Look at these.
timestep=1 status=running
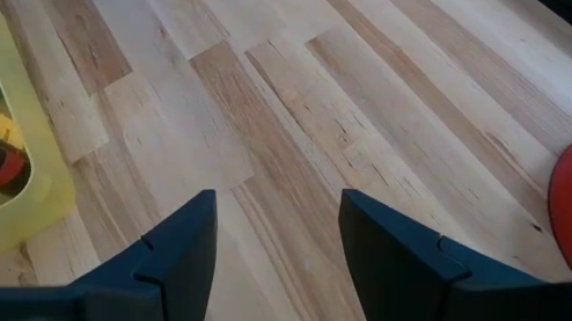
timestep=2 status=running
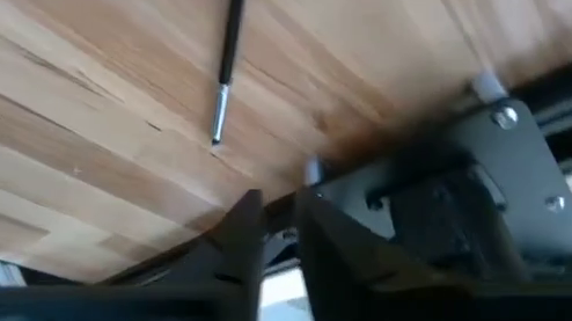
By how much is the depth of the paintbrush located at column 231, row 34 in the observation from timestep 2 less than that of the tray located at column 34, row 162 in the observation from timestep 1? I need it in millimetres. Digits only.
62
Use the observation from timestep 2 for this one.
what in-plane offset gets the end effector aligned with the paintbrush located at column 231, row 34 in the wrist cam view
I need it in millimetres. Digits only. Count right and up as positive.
-18, 40
